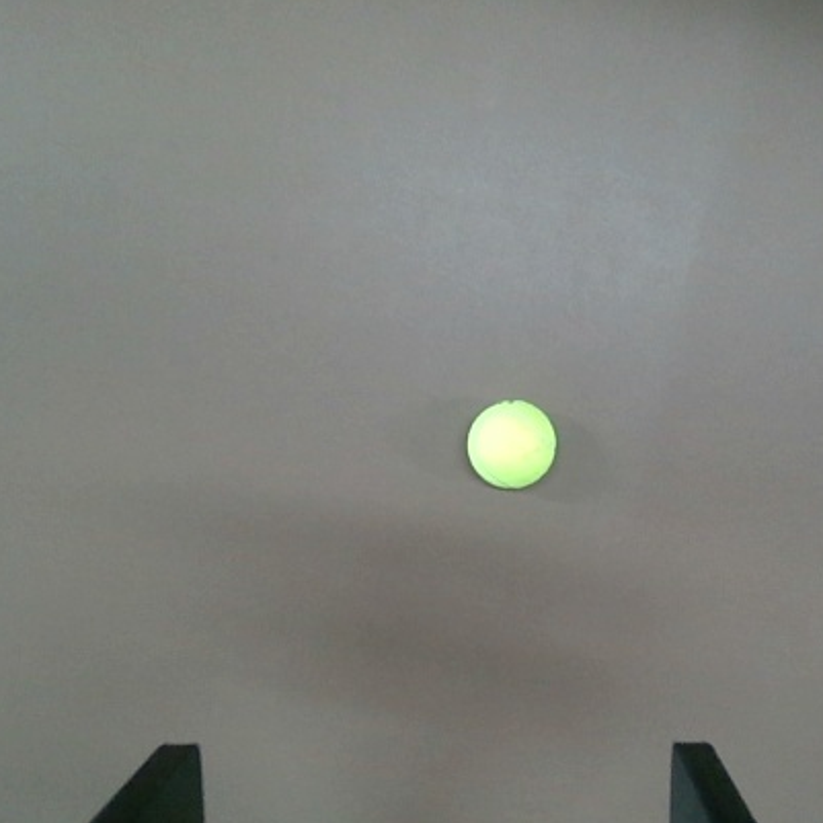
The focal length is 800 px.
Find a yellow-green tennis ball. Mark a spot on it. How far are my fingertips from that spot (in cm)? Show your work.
Where the fingertips would meet: at (440, 759), depth ≈ 16.4 cm
Yellow-green tennis ball: at (514, 438), depth ≈ 58.2 cm
Ahead = object depth − fingertip depth = 58.2 − 16.4 = 41.8 cm
Right of the fingertips ≈ 2.7 cm
Down from the fingertips ≈ -7.7 cm
Total distance = √(ahead² + right² + down²) = √(41.8² + 2.7² + (-7.7)²) = 42.6 cm
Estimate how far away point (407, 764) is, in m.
0.67
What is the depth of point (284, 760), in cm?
67.0
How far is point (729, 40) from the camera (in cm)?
58.4
